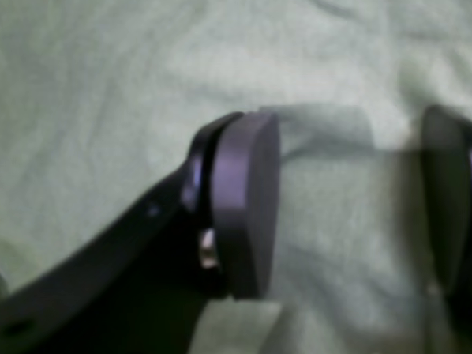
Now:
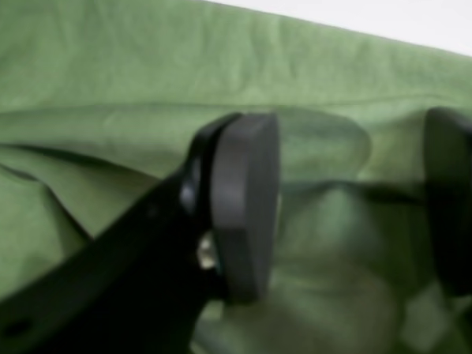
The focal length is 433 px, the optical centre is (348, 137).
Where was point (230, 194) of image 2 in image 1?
moved
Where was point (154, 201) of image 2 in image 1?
on the gripper
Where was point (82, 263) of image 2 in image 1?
on the gripper
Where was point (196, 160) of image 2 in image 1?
on the gripper
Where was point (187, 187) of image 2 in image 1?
on the gripper
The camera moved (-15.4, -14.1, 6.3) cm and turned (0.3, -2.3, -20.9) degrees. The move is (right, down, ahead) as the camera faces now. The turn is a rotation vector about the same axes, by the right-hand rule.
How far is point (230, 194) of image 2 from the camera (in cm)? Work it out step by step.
Match in image 1: it moved, so can't triangulate
Depth by eye ≈ 8.0 cm
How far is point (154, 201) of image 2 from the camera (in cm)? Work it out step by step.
Match in image 1: it moves with the camera, so can't triangulate
Depth by eye ≈ 8.0 cm
